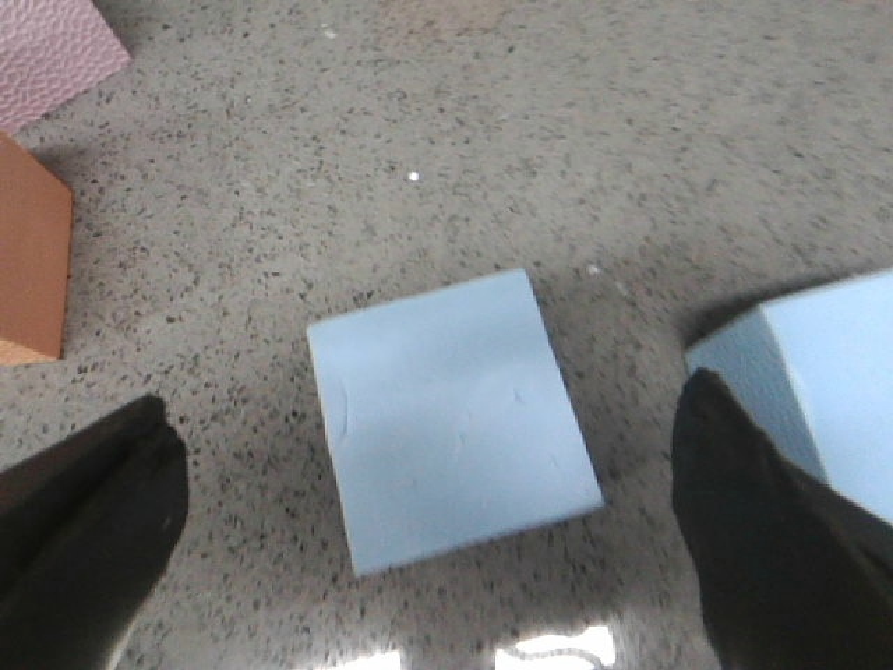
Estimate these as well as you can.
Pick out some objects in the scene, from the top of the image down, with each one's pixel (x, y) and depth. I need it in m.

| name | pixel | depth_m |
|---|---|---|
| pink block | [52, 50] | 0.232 |
| orange block | [35, 207] | 0.218 |
| light blue block | [814, 367] | 0.165 |
| light blue block | [448, 413] | 0.163 |

